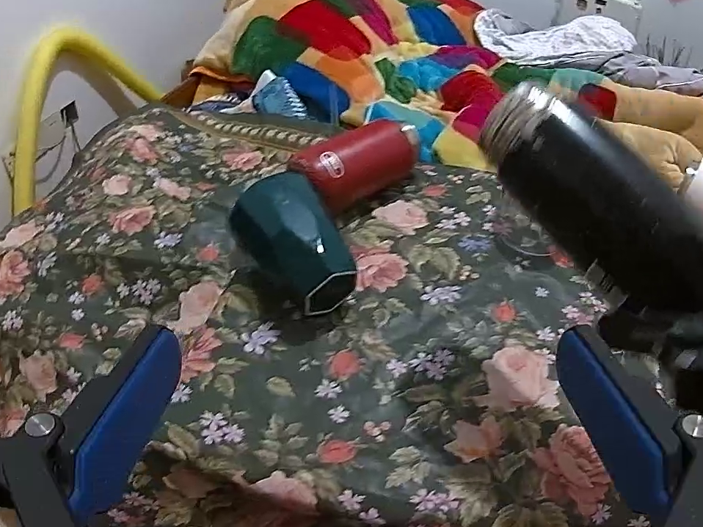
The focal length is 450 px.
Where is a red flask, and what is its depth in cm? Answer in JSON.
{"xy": [357, 166], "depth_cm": 37.8}
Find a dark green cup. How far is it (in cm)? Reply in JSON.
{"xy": [295, 243], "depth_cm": 28.9}
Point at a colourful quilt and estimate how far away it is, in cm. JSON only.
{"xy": [405, 52], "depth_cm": 93.7}
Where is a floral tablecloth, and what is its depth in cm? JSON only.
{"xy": [295, 390], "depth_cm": 26.7}
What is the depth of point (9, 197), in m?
0.95
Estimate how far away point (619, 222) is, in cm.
16.7
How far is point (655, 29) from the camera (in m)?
1.79
